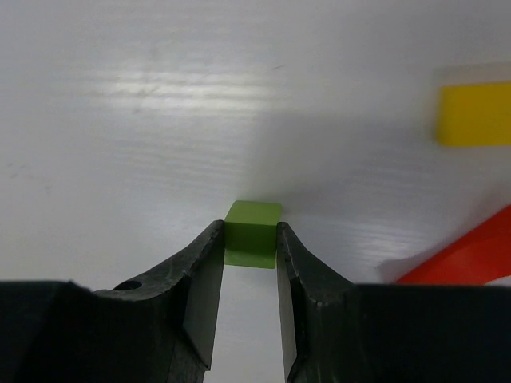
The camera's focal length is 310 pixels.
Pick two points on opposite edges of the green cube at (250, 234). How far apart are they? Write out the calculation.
Real size ≈ 3.2 cm
Edges: (248, 265), (254, 202)
Size in the image = √((254 − 248)² + (265 − 202)²) = 63 px
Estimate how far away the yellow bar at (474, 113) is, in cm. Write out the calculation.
Real size ≈ 2.5 cm
Edges: (474, 84), (474, 145)
Size in the image = 145 − 84 = 61 px
Distance = focal length × real size / size in the image = 310 × 2.5 / 61 = 12.7 cm
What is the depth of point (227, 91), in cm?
14.8
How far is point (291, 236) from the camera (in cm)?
12.3
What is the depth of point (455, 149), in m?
0.143
